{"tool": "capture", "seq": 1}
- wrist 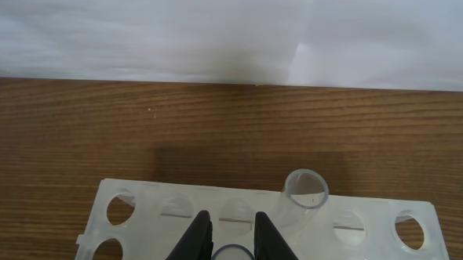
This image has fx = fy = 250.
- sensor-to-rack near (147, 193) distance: 136 mm.
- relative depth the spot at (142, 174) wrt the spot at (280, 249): 172 mm.
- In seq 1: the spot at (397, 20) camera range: 207 mm.
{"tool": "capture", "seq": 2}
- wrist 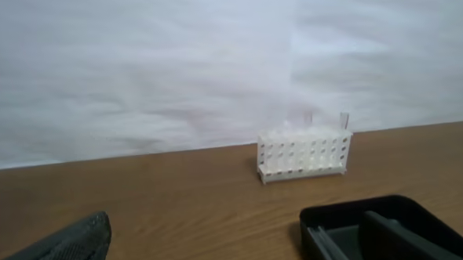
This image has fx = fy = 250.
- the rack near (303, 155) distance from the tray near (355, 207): 144 mm.
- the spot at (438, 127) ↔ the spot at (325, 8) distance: 516 mm.
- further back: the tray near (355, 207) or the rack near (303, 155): The rack.
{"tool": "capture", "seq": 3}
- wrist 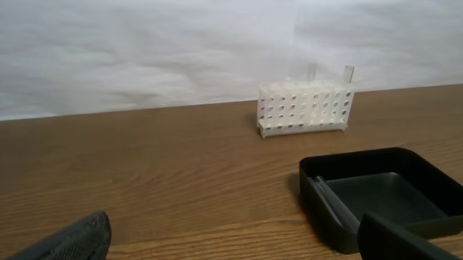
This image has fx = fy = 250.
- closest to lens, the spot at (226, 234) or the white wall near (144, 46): The spot at (226, 234).
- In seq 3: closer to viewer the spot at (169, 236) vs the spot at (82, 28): The spot at (169, 236).
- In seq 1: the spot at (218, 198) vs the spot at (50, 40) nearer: The spot at (218, 198).
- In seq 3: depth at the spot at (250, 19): 566 mm.
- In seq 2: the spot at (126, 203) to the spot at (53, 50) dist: 345 mm.
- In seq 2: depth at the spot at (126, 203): 453 mm.
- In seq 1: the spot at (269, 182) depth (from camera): 233 mm.
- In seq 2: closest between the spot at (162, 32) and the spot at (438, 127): The spot at (162, 32).
